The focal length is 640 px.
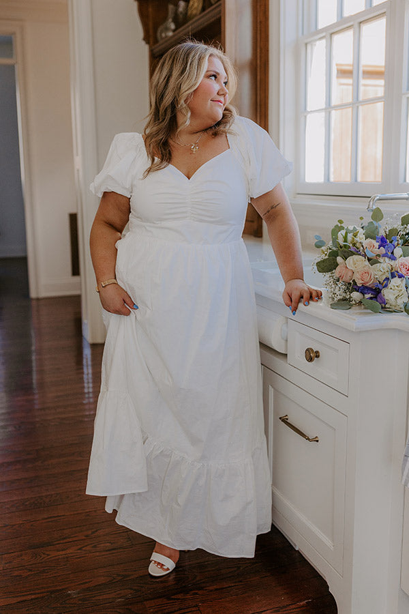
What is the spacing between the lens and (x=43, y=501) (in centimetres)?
246

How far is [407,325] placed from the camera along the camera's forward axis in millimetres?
1460

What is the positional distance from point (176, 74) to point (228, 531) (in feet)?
4.34

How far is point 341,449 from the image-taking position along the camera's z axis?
1.63 metres

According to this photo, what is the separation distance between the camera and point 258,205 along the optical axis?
1942 millimetres

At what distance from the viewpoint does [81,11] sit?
14.5 feet

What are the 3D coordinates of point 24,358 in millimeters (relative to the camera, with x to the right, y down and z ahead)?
(-1252, 359, 4441)

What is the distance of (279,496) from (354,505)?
49cm

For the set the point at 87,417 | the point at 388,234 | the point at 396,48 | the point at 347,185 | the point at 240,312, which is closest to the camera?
the point at 388,234

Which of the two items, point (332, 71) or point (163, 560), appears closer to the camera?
point (163, 560)

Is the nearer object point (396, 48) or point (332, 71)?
point (396, 48)

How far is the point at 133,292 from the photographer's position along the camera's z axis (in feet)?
6.10

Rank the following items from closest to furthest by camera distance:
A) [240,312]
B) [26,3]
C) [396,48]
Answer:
1. [240,312]
2. [396,48]
3. [26,3]

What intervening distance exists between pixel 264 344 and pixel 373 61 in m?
1.27

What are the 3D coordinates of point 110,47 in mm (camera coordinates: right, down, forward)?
(-671, -1858, 4562)

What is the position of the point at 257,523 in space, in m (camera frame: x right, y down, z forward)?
(0.16, 0.67, 1.97)

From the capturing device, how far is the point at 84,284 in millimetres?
5020

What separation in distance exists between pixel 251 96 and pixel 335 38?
503 mm

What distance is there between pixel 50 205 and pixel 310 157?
4.15 metres

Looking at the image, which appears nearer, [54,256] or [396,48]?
[396,48]

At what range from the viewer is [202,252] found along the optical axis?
1.80 m

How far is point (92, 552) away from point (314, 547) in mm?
760

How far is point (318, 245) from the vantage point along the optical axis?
1667mm
